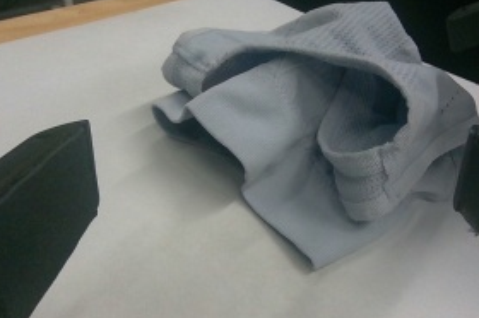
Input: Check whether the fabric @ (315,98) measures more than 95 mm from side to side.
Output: Yep
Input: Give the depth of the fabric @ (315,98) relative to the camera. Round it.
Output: 24 cm
